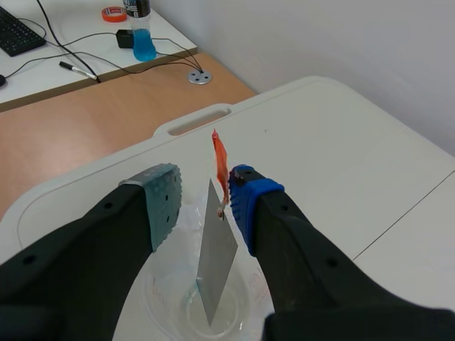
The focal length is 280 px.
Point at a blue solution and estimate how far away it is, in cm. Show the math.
Pixel: (144, 50)
Endpoints: (134, 46), (152, 43)
Apparent size = √((152 - 134)² + (46 - 43)²) = 18 px
True size ≈ 5.6 cm
Depth = focal length × true size / apparent size = 280 × 5.6 / 18 = 87.1 cm
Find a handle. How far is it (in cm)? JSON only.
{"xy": [197, 118], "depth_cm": 42.3}
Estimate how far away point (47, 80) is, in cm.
76.2
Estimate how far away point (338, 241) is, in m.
0.31
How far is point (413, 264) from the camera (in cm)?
30.0
